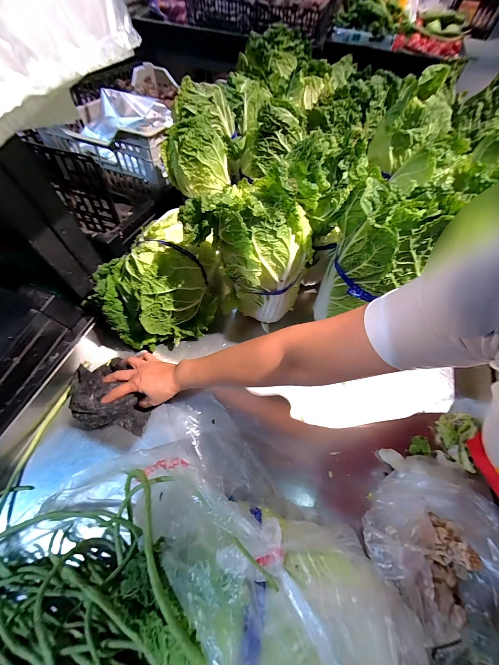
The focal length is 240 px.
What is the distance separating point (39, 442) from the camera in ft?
1.42

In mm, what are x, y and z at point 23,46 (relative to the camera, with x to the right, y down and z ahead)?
(-166, -210, 177)

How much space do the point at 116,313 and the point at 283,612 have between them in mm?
459

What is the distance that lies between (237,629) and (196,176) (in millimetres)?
648

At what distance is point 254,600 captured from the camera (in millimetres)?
223

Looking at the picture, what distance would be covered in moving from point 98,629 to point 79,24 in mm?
633

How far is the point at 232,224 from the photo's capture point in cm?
32.1

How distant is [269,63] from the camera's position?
66.1 cm

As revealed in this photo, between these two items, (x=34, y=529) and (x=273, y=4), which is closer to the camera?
(x=34, y=529)

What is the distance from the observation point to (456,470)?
417mm

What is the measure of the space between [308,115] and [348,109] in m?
0.08

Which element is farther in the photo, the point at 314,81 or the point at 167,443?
the point at 314,81

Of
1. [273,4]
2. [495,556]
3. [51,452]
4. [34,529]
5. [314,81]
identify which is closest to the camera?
[495,556]

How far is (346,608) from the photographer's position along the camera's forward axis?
24.2 centimetres

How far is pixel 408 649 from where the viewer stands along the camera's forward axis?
0.23m

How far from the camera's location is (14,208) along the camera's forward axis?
31.2 cm

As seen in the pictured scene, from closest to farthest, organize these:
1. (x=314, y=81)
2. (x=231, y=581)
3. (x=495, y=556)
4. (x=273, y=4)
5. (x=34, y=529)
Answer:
(x=231, y=581) → (x=495, y=556) → (x=34, y=529) → (x=314, y=81) → (x=273, y=4)

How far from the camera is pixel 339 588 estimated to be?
25.7 centimetres

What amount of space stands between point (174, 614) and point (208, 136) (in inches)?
27.39

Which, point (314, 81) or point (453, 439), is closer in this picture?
point (453, 439)

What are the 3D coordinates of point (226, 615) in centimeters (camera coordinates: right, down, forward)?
(-1.9, 23.8, 20.2)

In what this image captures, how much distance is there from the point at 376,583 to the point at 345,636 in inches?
2.55

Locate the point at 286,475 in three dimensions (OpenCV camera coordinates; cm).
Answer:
(6.4, 24.6, 41.4)
